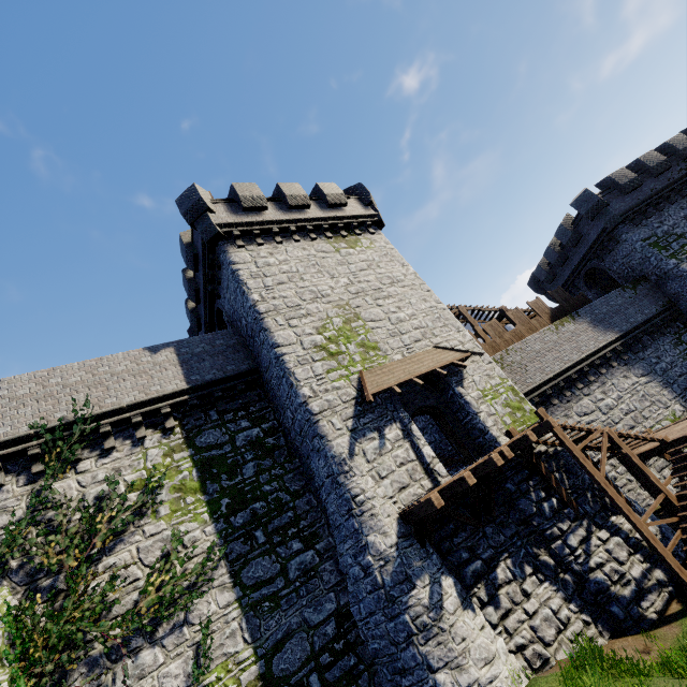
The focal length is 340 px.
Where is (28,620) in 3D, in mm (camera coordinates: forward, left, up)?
(9258, 8491, -7479)

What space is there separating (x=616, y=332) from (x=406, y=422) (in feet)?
55.1

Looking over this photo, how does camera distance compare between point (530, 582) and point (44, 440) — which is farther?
point (44, 440)

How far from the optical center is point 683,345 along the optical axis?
21.2m

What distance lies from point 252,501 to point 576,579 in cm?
1114

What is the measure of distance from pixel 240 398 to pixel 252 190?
1081 centimetres

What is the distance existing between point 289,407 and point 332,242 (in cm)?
985

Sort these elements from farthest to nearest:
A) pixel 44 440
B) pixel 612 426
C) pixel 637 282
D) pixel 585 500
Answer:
pixel 637 282 → pixel 612 426 → pixel 585 500 → pixel 44 440

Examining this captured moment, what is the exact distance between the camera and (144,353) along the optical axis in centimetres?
1440

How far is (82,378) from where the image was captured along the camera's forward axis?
13.1 metres

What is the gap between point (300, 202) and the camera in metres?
18.9

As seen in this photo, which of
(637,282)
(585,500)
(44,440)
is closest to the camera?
(44,440)

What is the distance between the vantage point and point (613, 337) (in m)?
20.6

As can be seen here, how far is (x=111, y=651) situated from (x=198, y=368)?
355 inches

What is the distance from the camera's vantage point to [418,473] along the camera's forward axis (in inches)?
465

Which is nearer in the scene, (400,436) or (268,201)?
(400,436)

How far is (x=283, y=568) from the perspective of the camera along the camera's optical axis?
1160cm

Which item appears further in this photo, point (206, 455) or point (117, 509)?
point (206, 455)

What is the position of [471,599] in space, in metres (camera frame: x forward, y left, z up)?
(10.02, -3.74, -7.46)

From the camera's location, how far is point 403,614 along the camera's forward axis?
899 centimetres

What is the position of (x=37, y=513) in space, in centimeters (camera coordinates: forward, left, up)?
(1043, 931, -517)

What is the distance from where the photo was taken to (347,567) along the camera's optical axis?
10359mm

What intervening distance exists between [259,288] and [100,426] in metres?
7.89
